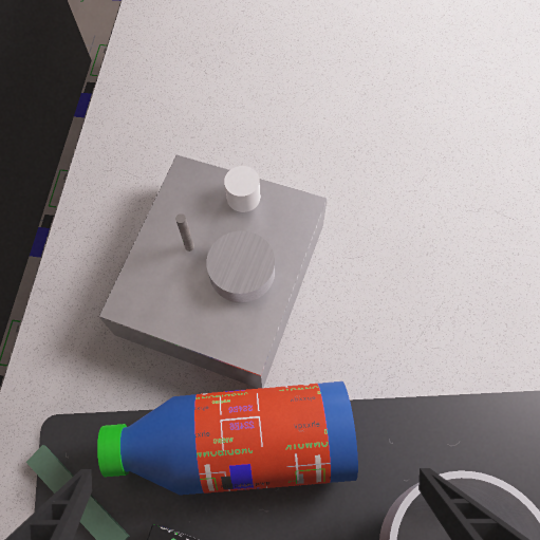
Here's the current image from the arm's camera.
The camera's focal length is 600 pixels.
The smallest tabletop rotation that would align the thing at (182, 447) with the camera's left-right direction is 6°.
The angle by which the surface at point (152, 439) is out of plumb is 61°.
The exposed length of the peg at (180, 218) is 4.0 cm.
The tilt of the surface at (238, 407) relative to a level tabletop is 31°.
